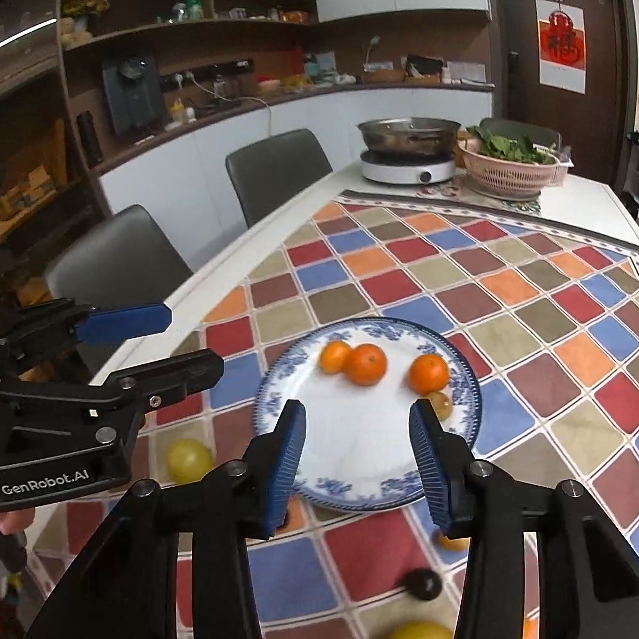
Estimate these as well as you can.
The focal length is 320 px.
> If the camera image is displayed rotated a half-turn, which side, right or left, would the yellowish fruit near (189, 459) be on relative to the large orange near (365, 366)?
right
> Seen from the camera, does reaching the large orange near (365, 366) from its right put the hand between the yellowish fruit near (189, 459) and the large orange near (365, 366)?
no
